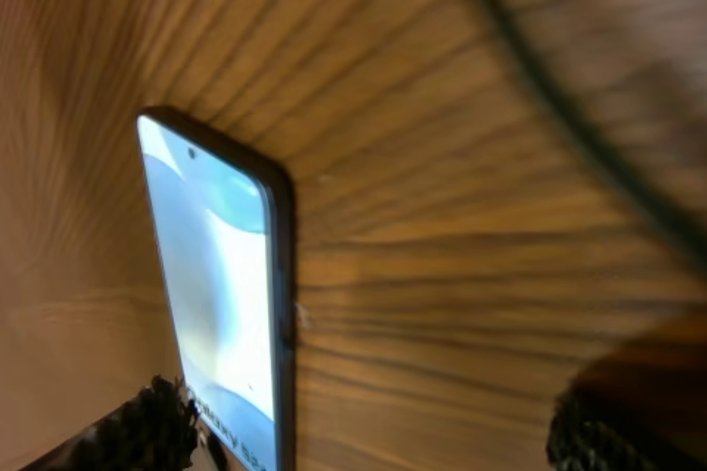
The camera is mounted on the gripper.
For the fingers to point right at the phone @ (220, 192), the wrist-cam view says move up.
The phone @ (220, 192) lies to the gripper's left.
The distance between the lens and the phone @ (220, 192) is 5.4 inches.
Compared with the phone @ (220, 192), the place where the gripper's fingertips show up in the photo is lower.
